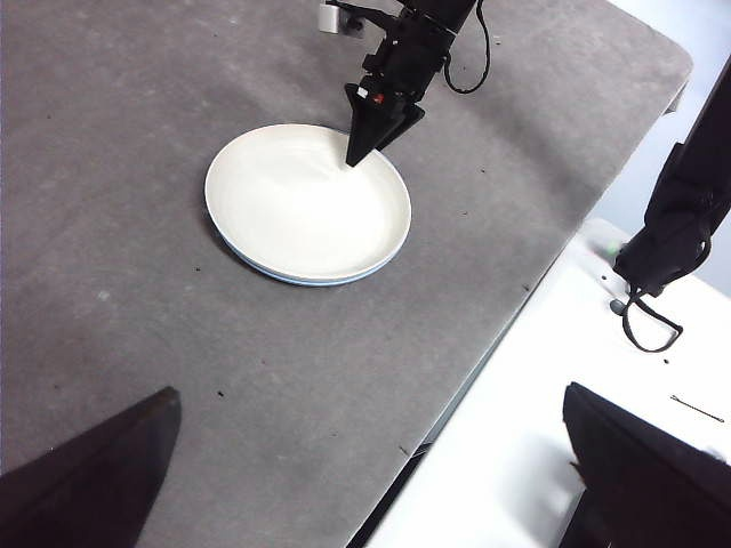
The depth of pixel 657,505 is 8.7 centimeters.
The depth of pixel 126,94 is 57.2 centimeters.
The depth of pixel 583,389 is 11.6 centimeters.
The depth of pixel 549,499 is 43.5 centimeters.
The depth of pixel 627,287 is 56.2 centimeters.
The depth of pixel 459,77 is 70.2 centimeters.
